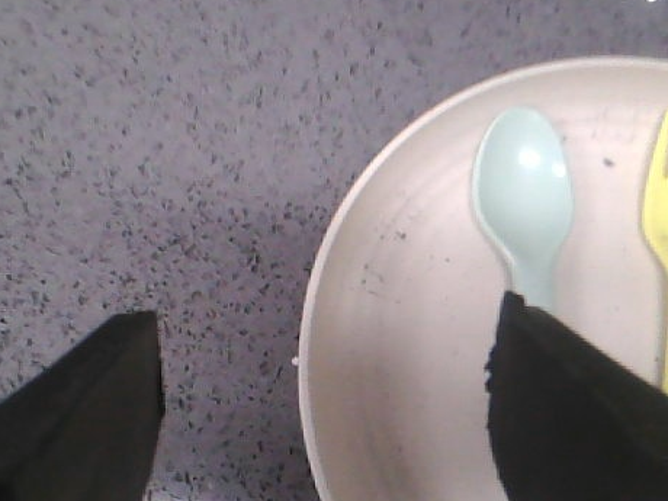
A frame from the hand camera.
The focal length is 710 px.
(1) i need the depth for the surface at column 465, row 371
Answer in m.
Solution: About 0.236 metres
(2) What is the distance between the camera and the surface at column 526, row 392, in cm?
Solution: About 10.6 centimetres
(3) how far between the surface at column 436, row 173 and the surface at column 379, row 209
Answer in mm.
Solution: About 25 millimetres
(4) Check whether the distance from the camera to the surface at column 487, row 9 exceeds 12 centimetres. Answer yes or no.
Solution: Yes
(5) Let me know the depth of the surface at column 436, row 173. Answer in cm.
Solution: About 24.3 centimetres
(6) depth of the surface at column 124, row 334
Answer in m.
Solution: About 0.103 metres
